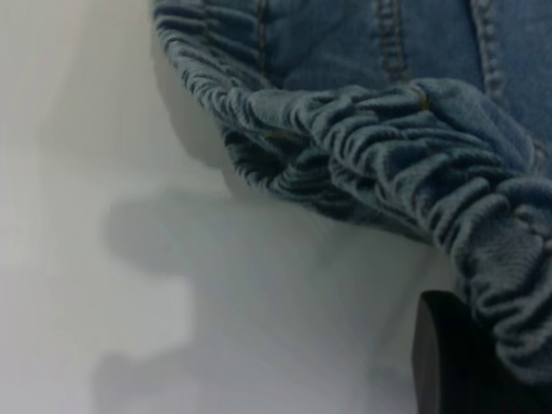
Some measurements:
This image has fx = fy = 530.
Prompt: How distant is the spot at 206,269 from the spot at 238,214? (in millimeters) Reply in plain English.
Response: Straight-line distance, the spot at 238,214 to the spot at 206,269: 26 mm.

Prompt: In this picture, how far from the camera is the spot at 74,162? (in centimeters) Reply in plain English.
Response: In camera coordinates, the spot at 74,162 has a depth of 20.9 cm.

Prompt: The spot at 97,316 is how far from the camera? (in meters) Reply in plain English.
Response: The distance between the lens and the spot at 97,316 is 0.205 m.

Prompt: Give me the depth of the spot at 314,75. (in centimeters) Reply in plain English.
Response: The z-distance from the camera to the spot at 314,75 is 22.0 cm.

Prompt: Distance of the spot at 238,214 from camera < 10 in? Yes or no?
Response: yes

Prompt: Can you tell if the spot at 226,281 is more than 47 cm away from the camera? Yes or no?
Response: no

